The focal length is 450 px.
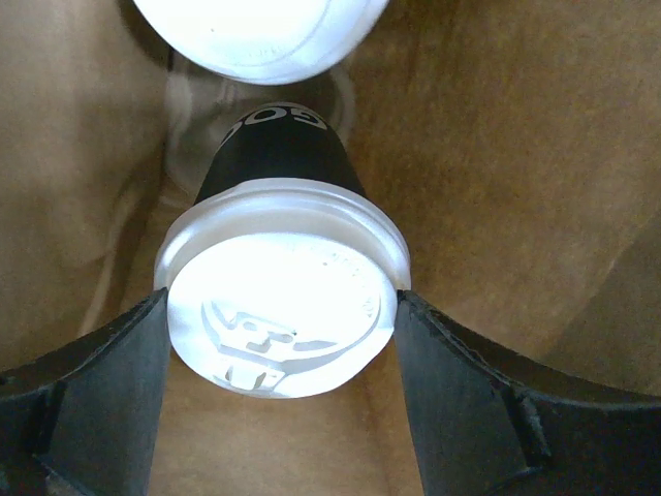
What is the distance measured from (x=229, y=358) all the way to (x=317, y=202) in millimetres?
64

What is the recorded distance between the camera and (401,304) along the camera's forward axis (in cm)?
14.0

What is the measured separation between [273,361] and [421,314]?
0.204 feet

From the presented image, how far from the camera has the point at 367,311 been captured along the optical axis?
0.148 m

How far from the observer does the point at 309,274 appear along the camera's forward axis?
13.7 centimetres

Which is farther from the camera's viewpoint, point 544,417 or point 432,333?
point 432,333

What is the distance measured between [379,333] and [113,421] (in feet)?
0.290

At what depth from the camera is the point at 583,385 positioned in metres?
0.077

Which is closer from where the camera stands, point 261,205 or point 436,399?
point 436,399

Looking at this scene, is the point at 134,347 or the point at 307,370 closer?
the point at 134,347

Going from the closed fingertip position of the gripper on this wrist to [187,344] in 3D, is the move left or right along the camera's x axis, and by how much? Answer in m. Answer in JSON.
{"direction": "left", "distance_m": 0.032}

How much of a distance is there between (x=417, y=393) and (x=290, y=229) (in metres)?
0.056

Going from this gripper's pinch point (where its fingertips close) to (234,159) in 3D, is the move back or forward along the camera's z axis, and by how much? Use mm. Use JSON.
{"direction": "forward", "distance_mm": 23}

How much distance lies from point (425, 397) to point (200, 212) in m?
0.081

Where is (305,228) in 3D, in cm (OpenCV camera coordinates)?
(-0.7, -0.5, 12.7)

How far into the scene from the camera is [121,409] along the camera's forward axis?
0.094 metres

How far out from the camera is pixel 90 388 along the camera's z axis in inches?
3.12

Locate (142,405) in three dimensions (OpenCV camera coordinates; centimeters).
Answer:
(-4.7, 4.0, 10.8)

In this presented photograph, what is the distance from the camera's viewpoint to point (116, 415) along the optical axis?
9.2 cm

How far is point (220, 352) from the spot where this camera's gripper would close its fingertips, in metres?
0.029

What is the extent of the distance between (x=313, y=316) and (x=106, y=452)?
0.076 m

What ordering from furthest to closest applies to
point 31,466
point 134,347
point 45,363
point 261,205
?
point 261,205, point 134,347, point 45,363, point 31,466

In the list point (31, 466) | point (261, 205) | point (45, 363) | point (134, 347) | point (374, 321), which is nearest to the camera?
point (31, 466)

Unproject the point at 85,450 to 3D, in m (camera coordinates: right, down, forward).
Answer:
(-0.045, 0.037, 0.077)

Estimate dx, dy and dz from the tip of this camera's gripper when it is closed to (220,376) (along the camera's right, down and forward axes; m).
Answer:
(-0.023, 0.028, 0.006)

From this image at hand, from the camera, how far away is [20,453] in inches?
2.28

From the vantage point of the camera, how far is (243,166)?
0.528ft
